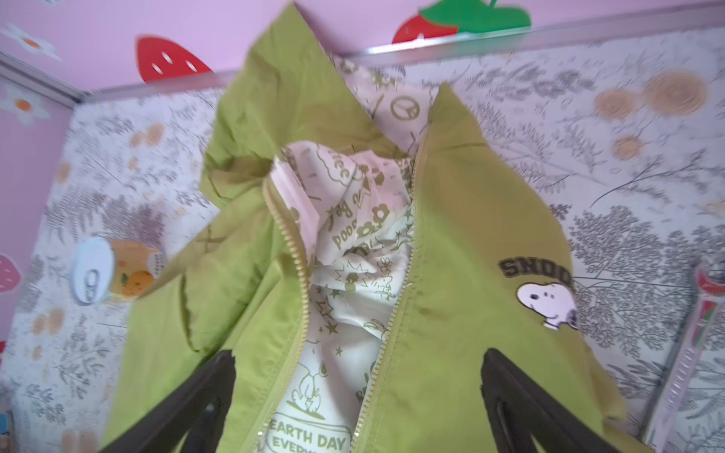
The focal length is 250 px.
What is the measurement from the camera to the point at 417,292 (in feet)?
0.680

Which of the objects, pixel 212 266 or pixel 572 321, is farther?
pixel 212 266

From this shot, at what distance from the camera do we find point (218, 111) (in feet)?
0.960

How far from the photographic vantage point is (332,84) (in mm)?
282

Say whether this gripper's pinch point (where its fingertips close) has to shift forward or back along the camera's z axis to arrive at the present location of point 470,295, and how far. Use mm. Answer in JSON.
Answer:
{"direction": "forward", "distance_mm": 77}

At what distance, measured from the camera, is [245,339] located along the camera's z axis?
0.191 metres

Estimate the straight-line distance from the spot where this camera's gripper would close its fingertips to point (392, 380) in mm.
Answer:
117

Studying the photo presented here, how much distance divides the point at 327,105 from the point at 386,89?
6.8 cm

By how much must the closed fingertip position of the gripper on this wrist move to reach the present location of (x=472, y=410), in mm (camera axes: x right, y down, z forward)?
(73, 61, 65)

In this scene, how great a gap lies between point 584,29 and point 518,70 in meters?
0.070

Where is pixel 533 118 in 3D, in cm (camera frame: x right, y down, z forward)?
(16.7, -9.2, 24.1)

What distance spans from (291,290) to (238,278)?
0.140ft

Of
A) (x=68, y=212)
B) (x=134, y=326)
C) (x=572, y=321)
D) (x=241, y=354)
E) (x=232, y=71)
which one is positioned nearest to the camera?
(x=572, y=321)

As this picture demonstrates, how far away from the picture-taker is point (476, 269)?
169mm

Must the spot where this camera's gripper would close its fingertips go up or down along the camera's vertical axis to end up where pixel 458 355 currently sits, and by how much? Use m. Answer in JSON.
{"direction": "down", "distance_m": 0.034}

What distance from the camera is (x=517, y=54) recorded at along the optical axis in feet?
0.837

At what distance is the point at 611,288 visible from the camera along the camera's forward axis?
0.201 m

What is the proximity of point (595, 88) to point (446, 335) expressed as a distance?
9.74 inches

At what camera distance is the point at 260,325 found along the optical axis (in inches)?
7.40

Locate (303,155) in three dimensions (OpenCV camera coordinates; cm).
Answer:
(-3.8, -4.3, 17.7)

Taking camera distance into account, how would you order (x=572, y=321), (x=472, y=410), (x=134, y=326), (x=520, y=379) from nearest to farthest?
(x=520, y=379), (x=572, y=321), (x=472, y=410), (x=134, y=326)

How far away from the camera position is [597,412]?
0.117 m

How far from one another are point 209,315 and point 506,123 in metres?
0.306

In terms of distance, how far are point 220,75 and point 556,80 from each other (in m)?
0.441

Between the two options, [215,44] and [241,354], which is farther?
[215,44]

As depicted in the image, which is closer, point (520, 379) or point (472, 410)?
point (520, 379)

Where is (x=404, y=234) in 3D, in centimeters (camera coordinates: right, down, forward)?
(4.5, 1.2, 24.3)
